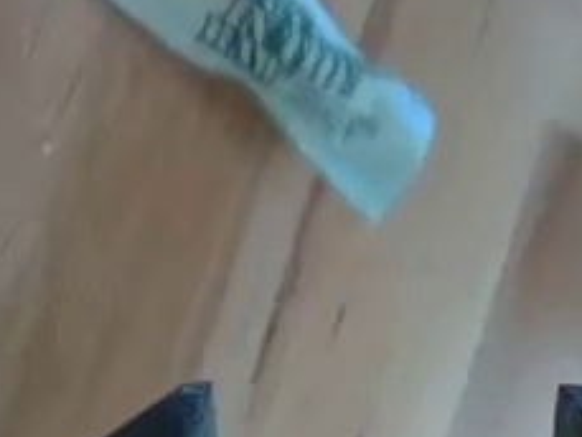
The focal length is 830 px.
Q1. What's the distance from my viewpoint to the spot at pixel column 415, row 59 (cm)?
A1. I'd say 15.8 centimetres.

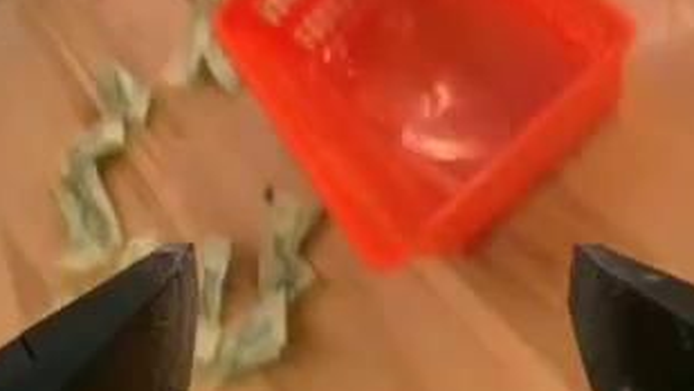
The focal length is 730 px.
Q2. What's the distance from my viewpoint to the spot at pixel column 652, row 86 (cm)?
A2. I'd say 26.0 centimetres.

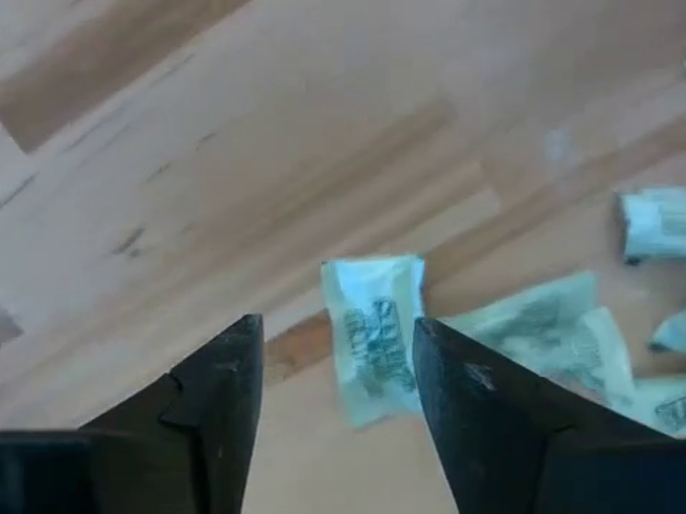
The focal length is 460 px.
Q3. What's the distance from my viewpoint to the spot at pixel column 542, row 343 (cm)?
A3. I'd say 15.4 centimetres.

